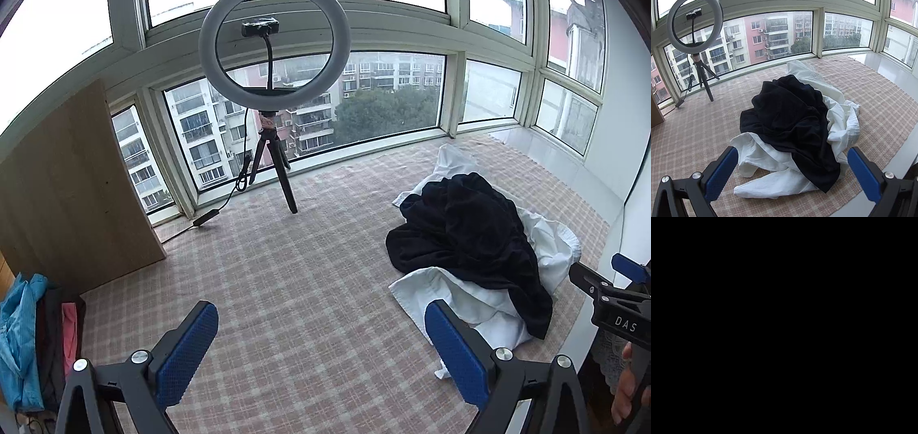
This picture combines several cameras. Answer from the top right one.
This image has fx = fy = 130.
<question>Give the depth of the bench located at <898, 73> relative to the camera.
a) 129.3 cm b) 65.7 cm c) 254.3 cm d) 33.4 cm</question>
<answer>b</answer>
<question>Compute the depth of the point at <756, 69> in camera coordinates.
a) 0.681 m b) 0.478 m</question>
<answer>a</answer>
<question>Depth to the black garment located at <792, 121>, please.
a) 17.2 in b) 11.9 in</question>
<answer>b</answer>
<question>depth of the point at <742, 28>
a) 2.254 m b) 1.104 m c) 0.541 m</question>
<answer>c</answer>
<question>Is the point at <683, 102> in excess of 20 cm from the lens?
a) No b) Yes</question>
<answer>b</answer>
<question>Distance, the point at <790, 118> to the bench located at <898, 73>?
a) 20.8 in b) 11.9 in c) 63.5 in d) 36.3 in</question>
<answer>d</answer>
